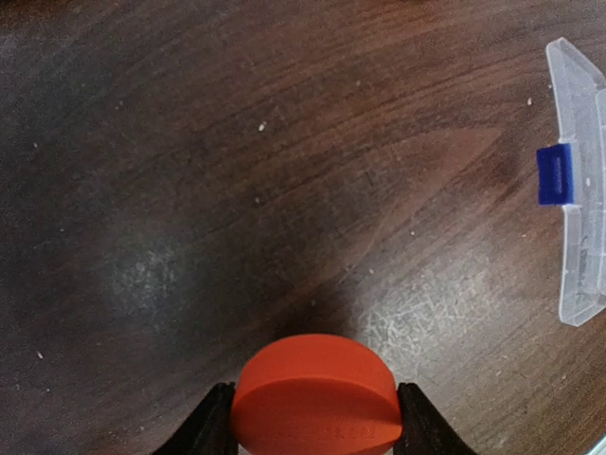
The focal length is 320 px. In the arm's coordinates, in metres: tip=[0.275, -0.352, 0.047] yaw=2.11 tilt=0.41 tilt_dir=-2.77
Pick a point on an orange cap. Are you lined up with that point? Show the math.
Orange cap: at (316, 393)
Spot straight below the gripper: (315, 402)
Error right in the picture: about -0.001 m
Error up in the picture: about 0.016 m
Picture right, in the arm's axes = (cos(yaw), sin(yaw)) = (cos(2.11), sin(2.11)) = (-0.513, 0.858)
Picture up, in the arm's axes = (-sin(yaw), cos(yaw)) = (-0.858, -0.513)
Move = error right * picture right + error up * picture up = -0.001 * (-0.513, 0.858) + 0.016 * (-0.858, -0.513) = (-0.013, -0.009) m
Target = tip + move = (0.275, -0.352) + (-0.013, -0.009) = (0.262, -0.361) m
Length of the move = sqrt((-0.013)^2 + (-0.009)^2) = 0.016 m
Lined up (within 0.02 m)? 0.016 < 0.02, so yes
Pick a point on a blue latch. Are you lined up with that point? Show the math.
Blue latch: at (554, 160)
Spot straight below the gripper: (315, 402)
Error right in the picture: about 0.100 m
Error up in the picture: about 0.086 m
Picture right, in the arm's axes = (cos(yaw), sin(yaw)) = (cos(2.11), sin(2.11)) = (-0.513, 0.858)
Picture up, in the arm's axes = (-sin(yaw), cos(yaw)) = (-0.858, -0.513)
Move = error right * picture right + error up * picture up = 0.100 * (-0.513, 0.858) + 0.086 * (-0.858, -0.513) = (-0.125, 0.042) m
Target = tip + move = (0.275, -0.352) + (-0.125, 0.042) = (0.150, -0.310) m
Length of the move = sqrt((-0.125)^2 + 0.042^2) = 0.132 m
Lined up (within 0.02 m)? 0.132 >= 0.02, so no
